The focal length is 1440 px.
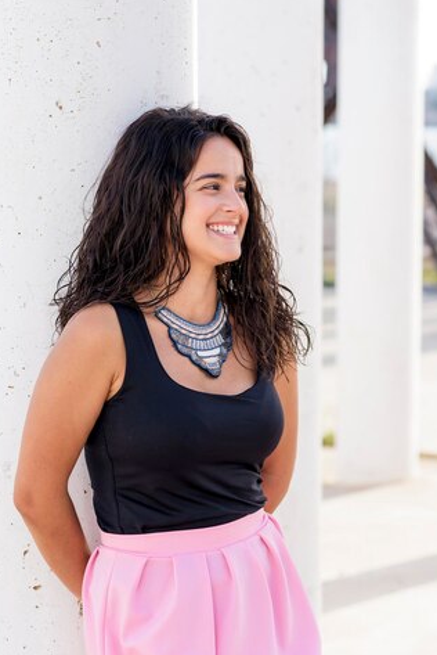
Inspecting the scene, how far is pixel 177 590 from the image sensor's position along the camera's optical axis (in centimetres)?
273

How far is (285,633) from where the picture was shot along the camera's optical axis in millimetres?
2910

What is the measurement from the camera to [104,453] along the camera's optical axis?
2.76m

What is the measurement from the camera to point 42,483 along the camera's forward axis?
278 cm

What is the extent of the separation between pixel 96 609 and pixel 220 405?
0.47 m

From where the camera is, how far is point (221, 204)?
2838mm

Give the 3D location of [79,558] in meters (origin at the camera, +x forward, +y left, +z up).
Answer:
(2.92, 0.28, -0.47)

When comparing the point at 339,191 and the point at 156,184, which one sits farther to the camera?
the point at 339,191

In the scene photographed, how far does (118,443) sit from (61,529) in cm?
26

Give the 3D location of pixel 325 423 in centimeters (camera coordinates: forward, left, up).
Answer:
(1078, -80, -71)

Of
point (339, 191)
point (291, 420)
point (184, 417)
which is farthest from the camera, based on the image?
point (339, 191)

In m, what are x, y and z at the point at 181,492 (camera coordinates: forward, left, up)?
(2.76, 0.07, -0.32)

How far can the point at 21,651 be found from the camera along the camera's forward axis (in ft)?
9.91

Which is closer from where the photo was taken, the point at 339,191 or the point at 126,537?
the point at 126,537

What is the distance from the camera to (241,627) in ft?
9.14

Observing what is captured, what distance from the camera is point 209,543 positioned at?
2800 millimetres

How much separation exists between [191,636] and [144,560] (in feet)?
0.56

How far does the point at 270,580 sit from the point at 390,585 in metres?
3.70

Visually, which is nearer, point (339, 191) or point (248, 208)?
point (248, 208)

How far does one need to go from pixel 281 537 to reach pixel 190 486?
33cm

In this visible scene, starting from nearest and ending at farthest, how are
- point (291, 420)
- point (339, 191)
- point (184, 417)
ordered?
point (184, 417)
point (291, 420)
point (339, 191)

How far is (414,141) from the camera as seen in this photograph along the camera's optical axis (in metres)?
8.78

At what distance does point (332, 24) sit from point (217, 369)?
19194 mm
